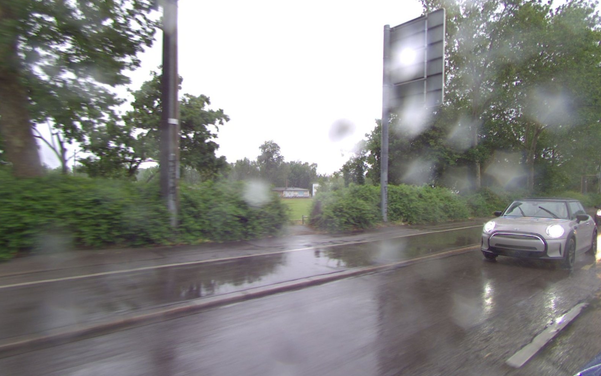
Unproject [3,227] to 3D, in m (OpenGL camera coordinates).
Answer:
(-5.23, -0.67, -6.39)

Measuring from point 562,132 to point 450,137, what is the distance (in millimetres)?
17788

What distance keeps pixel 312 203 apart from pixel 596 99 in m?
23.1

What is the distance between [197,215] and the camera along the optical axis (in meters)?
9.99

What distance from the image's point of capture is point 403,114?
24.5 meters

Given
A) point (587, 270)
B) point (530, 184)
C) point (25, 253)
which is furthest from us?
point (530, 184)

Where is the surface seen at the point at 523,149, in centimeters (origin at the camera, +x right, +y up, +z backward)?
(1832, 302, -3182)

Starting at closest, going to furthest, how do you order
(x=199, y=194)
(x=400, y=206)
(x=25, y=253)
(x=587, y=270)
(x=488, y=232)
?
1. (x=25, y=253)
2. (x=587, y=270)
3. (x=488, y=232)
4. (x=199, y=194)
5. (x=400, y=206)

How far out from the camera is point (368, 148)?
24949 mm

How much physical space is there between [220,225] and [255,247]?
41.9 inches

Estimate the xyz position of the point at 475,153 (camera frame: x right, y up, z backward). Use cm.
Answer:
(1082, 203, -2388)

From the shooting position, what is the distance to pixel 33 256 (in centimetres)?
672

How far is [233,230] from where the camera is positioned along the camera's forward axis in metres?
9.89

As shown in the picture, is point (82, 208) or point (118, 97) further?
point (118, 97)

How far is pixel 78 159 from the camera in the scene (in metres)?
14.8

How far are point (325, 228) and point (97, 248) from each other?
24.4 feet

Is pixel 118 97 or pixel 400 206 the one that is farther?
pixel 400 206

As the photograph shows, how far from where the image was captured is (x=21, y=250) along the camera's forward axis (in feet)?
22.4

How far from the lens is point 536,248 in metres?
7.90

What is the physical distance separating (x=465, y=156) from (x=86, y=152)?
823 inches

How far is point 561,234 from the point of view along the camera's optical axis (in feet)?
25.8

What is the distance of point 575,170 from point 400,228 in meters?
35.5

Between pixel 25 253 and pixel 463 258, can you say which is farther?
pixel 463 258
